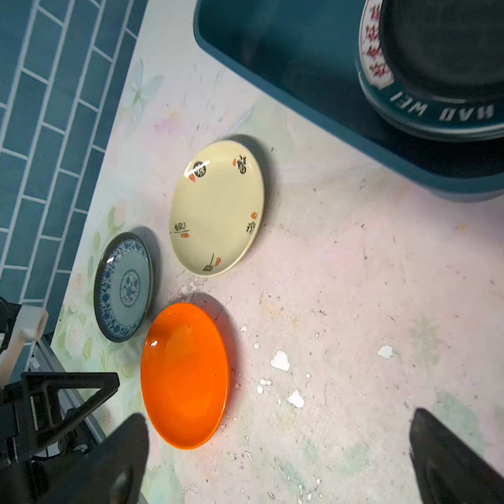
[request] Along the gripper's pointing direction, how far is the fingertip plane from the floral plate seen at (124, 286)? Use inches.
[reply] Looks like 12.3 in.
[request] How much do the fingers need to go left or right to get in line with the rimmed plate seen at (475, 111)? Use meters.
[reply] Close to 0.130 m to the right.
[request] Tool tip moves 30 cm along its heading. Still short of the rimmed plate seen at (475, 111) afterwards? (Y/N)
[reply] N
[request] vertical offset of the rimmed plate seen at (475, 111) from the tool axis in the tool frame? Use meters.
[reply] It's 0.087 m up in the gripper's frame.
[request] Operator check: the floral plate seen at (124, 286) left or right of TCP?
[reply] Left, as far as I can tell.
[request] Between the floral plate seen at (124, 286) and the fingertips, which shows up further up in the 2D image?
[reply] The floral plate seen at (124, 286) is further up in the 2D image.
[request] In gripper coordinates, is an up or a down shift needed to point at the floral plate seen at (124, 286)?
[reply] Move the gripper down.
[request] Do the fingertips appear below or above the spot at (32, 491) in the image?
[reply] The fingertips appear above the spot at (32, 491) in the image.
